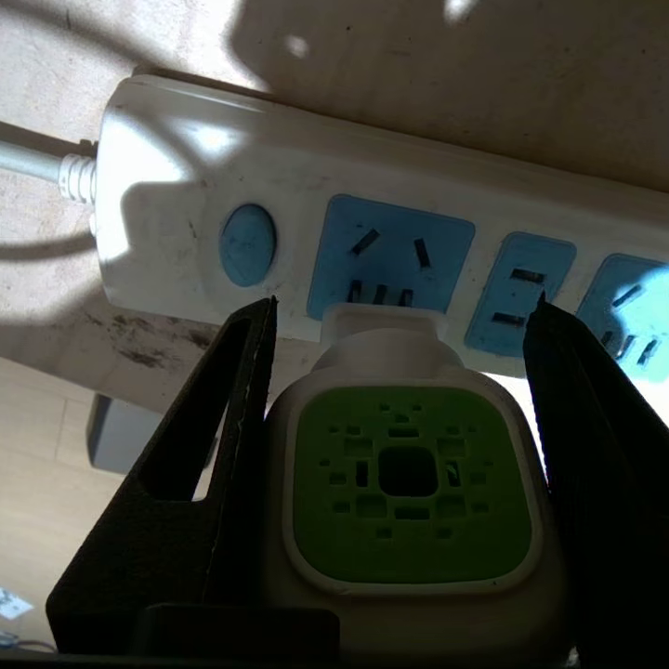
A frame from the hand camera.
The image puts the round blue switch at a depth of 14cm.
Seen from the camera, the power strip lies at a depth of 13cm.
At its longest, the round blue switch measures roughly 2cm.
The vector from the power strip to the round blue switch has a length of 2cm.
